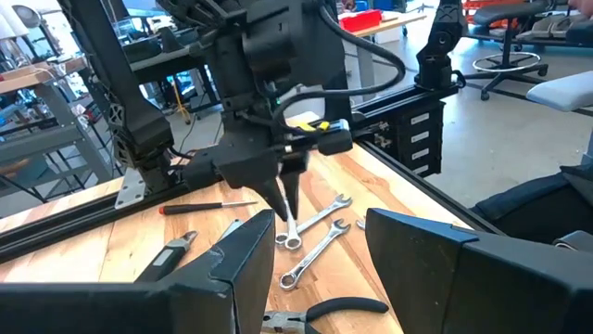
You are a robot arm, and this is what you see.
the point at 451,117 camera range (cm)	213.9
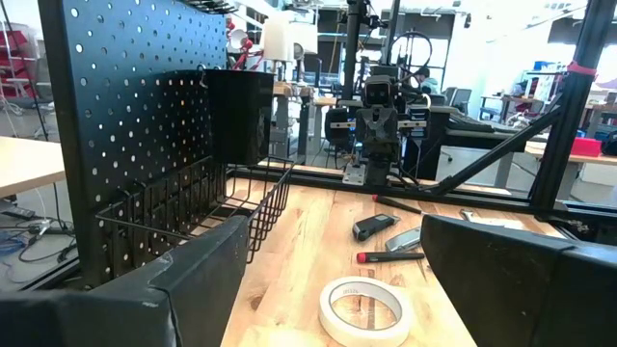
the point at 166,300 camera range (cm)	5.7
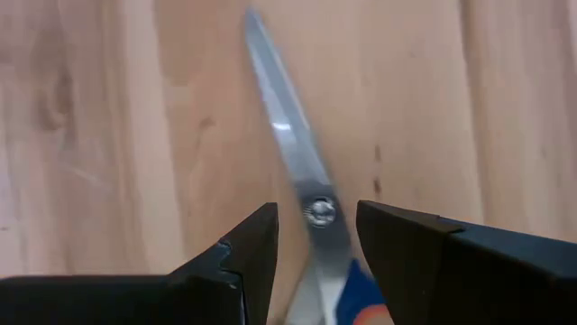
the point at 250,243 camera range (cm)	7.1
